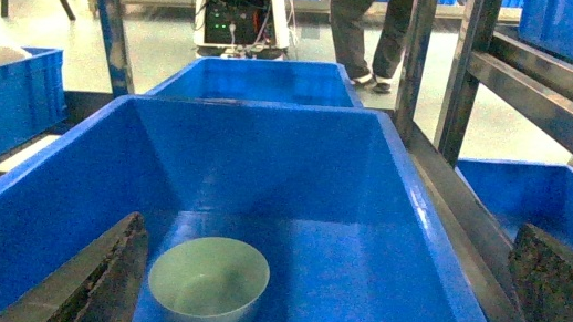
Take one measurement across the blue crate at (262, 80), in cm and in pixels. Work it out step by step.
Actual size ≈ 32.1 cm
Edge pixels: (171, 76), (350, 85)
Size in the image = sqrt((350 - 171)^2 + (85 - 76)^2) = 179 px
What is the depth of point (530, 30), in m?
0.91
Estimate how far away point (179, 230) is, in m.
0.60
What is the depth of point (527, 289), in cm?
9.3
